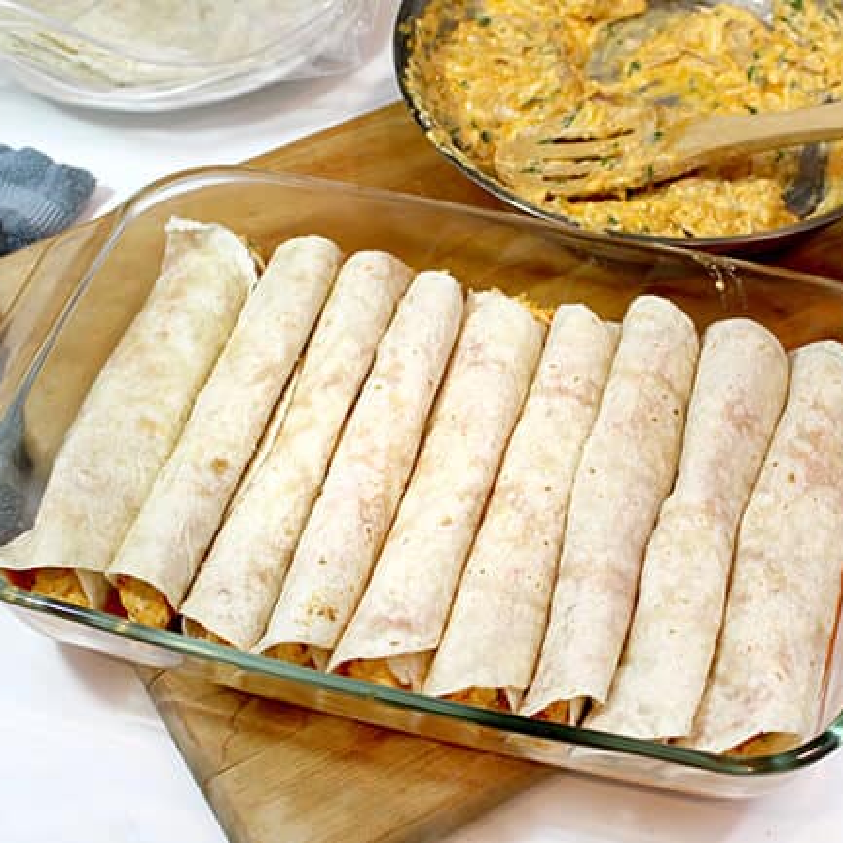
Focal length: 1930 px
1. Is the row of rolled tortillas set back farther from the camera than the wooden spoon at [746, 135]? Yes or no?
no
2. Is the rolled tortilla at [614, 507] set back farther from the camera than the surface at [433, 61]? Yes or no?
no
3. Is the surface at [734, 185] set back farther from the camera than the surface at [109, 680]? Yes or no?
yes
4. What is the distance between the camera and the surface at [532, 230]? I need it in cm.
approx. 78.6 centimeters
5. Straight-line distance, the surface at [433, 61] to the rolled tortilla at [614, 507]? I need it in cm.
approx. 29.1 centimeters
